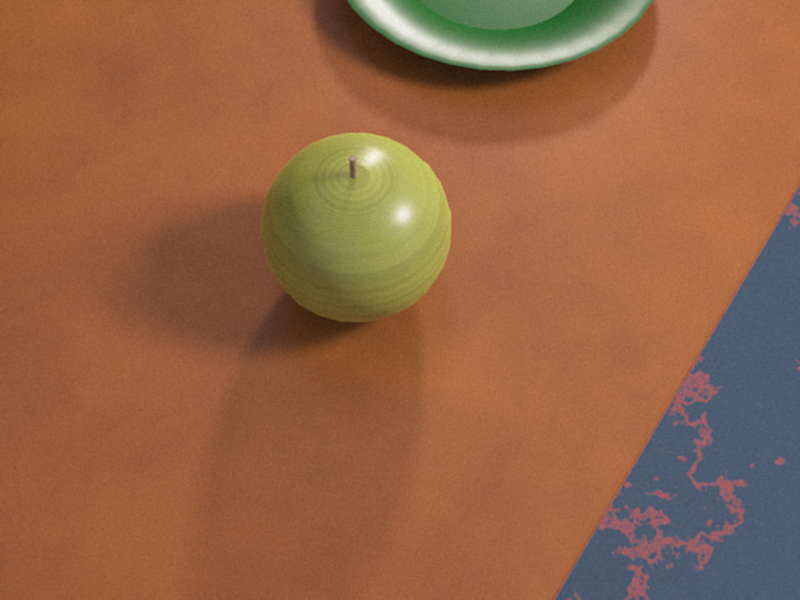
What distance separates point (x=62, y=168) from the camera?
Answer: 47.3 cm
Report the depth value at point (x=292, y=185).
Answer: 39.7 cm
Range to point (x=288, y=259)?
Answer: 39.6 cm
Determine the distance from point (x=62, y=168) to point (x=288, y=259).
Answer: 13.3 cm
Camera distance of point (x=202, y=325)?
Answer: 43.5 cm
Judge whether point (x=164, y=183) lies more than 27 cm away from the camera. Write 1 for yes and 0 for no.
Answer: 1
